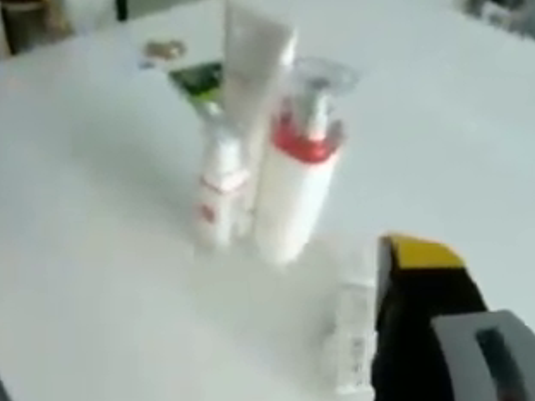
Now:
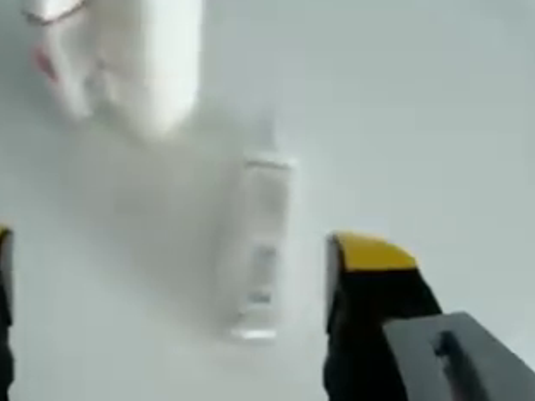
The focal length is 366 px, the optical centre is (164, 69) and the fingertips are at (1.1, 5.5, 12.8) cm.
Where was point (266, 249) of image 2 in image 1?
[356, 340]
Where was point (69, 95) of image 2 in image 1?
[219, 233]
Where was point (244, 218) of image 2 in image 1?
[341, 322]
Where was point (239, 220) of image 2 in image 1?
[337, 323]
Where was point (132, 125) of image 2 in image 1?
[261, 254]
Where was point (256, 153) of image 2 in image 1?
[350, 278]
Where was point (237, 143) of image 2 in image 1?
[336, 268]
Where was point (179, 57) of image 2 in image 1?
[311, 217]
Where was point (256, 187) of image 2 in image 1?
[350, 302]
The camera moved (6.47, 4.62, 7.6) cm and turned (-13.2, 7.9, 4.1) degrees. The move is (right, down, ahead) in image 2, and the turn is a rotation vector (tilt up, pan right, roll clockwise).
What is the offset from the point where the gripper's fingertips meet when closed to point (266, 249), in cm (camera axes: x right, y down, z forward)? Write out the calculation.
Match in image 1: (356, 340)
Lens distortion: too large to triangulate
Estimated depth ≈ 13.2 cm
Right of the camera ≈ 4.2 cm
Down from the camera ≈ 7.3 cm
From the fingertips = (right, down, depth) − fingertips = (4.2, 7.3, 13.2) − (1.1, 5.5, 12.8) = (3.1, 1.8, 0.4) cm
Between the fingers? no
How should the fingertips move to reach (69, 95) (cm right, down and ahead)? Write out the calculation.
Match in image 1: (219, 233)
Lens distortion: too large to triangulate
Estimated depth ≈ 19.9 cm
Right of the camera = (x − centre x) × depth / focal length = (69 − 164) × 19.9 / 366 = -5.2 cm
Down from the camera = (y − centre y) × depth / focal length = (95 − 69) × 19.9 / 366 = 1.4 cm
From the fingertips = (right, down, depth) − fingertips = (-5.2, 1.4, 19.9) − (1.1, 5.5, 12.8) = (-6.3, -4.1, 7.1) cm
Between the fingers? no
